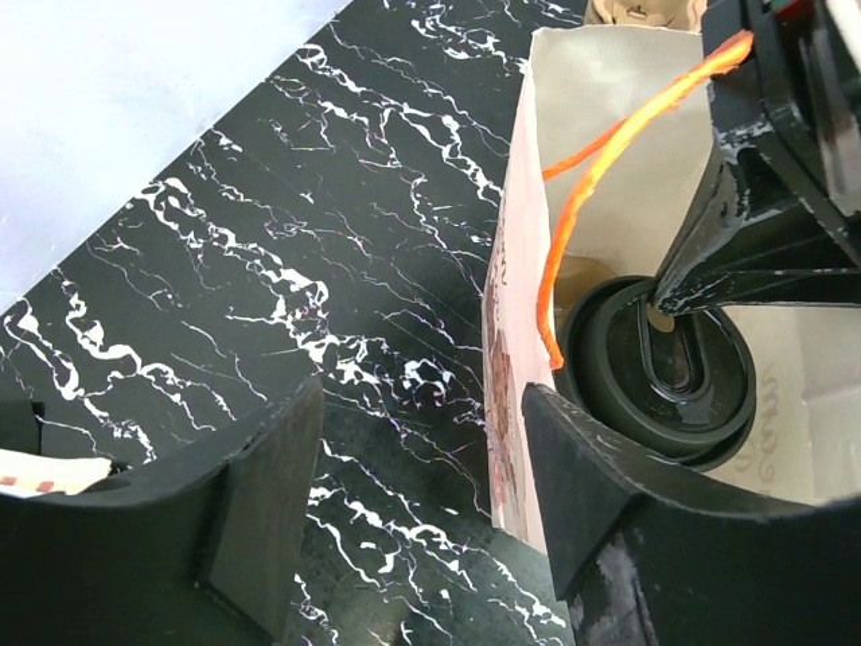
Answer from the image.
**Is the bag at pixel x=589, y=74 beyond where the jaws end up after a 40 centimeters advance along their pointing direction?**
no

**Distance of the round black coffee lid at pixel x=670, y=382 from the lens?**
I'd say 21.3 centimeters.

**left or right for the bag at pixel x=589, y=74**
Confirmed: right.

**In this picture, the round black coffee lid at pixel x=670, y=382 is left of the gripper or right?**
Should be right.

